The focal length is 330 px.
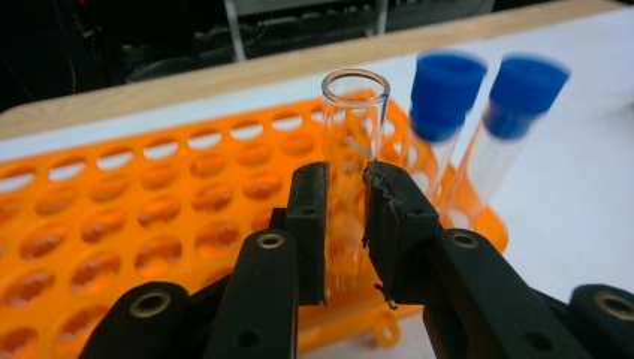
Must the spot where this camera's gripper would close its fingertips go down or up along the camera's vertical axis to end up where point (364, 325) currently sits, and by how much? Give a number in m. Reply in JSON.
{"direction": "down", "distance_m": 0.052}

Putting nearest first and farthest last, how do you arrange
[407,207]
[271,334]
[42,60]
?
[271,334] → [407,207] → [42,60]

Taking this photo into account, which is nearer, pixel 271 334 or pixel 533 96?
pixel 271 334

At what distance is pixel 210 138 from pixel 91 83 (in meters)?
1.322

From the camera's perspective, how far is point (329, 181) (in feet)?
0.253

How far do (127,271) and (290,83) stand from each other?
228mm

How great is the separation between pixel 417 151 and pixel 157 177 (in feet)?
0.407

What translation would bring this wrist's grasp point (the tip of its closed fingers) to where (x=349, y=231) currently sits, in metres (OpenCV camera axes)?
(-0.001, 0.006, -0.029)

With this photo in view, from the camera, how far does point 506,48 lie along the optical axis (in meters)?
0.340

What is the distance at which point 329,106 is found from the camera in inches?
2.48

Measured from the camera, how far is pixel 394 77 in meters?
0.305

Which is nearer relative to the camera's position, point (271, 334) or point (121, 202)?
point (271, 334)

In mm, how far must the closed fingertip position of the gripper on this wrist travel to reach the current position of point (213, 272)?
55

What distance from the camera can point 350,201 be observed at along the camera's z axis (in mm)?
78

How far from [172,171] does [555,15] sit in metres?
0.543

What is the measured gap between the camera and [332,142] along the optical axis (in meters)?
0.068

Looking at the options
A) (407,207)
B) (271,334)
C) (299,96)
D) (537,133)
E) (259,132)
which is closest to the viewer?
(271,334)

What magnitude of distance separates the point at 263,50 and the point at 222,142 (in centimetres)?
174.2

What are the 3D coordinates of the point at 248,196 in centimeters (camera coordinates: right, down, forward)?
(-3.0, 0.7, 14.5)

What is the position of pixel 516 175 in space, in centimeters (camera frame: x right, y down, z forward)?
(13.1, -0.3, 21.2)

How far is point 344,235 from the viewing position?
0.086 meters

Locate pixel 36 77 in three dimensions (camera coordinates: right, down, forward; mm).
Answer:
(-900, -331, 1034)

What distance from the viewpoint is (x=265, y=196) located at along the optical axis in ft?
0.474

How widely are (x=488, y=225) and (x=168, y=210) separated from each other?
0.134 m

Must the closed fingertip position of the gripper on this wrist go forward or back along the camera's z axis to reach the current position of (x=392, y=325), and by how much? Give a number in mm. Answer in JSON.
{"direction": "forward", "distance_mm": 20}

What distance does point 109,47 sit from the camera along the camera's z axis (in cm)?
150.1

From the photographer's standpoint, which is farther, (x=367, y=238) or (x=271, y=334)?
(x=367, y=238)
